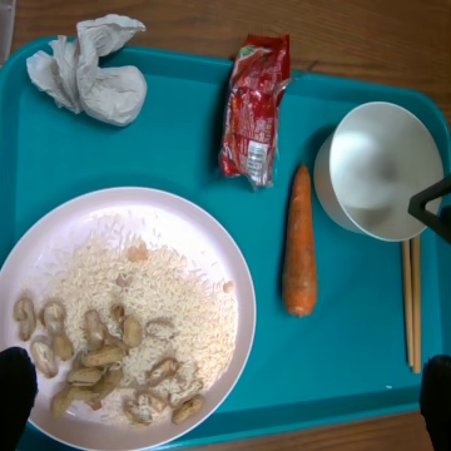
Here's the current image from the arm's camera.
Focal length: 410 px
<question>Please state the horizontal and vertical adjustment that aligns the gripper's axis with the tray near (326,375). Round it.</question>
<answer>The in-plane displacement from the gripper axis to the tray near (326,375) amounts to 9 cm to the right and 20 cm down.</answer>
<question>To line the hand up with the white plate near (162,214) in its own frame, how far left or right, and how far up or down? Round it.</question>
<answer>Move 5 cm to the left and 6 cm down.</answer>
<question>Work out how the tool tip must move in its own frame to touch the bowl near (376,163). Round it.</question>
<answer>In the gripper's frame, the offset from the fingertips to the bowl near (376,163) is 14 cm to the right, 4 cm down and 30 cm forward.</answer>
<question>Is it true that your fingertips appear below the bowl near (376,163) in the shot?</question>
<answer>Yes.</answer>
